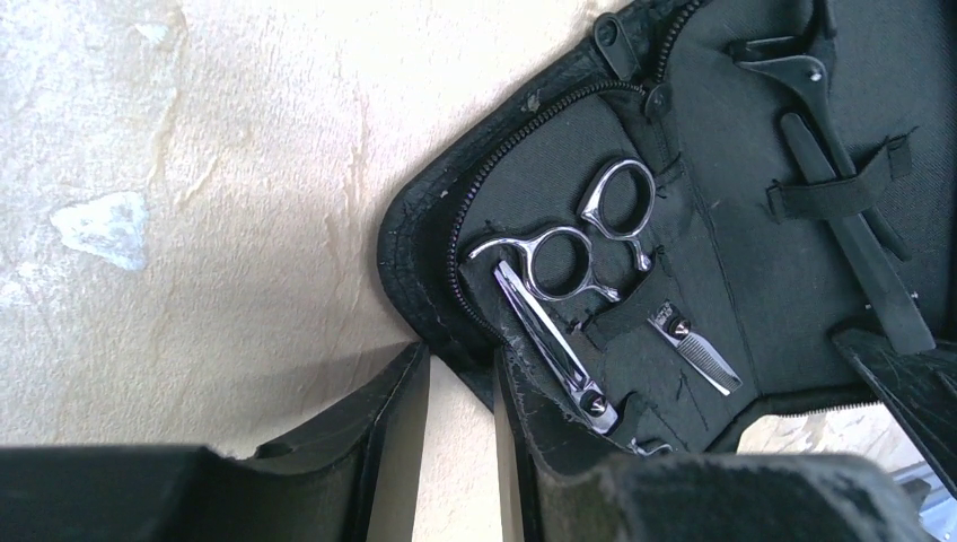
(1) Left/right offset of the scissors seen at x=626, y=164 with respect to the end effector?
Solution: Right 2.1 inches.
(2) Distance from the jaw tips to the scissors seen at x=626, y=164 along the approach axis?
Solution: ~1.9 inches.
